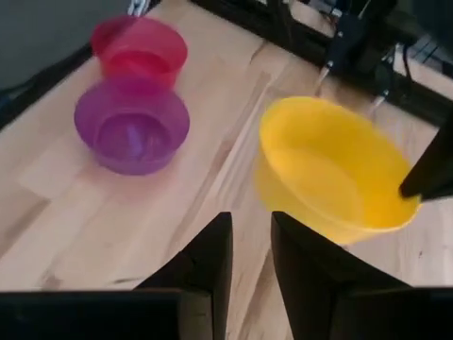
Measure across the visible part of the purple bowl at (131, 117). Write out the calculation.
Actual size ≈ 12.3 cm
Edge pixels: (102, 80), (165, 165)
Size in pixels = √((165 − 102)² + (165 − 80)²) = 106 px
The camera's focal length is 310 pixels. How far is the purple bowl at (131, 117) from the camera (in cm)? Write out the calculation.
Distance = focal length × actual size ÷ size in pixels = 310 × 12.3 ÷ 106 = 36.0 cm
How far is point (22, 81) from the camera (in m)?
0.357
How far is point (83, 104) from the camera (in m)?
0.330
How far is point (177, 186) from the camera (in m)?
0.354
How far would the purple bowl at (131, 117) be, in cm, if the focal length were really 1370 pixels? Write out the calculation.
Distance = focal length × actual size ÷ size in pixels = 1370 × 12.3 ÷ 106 = 159.0 cm
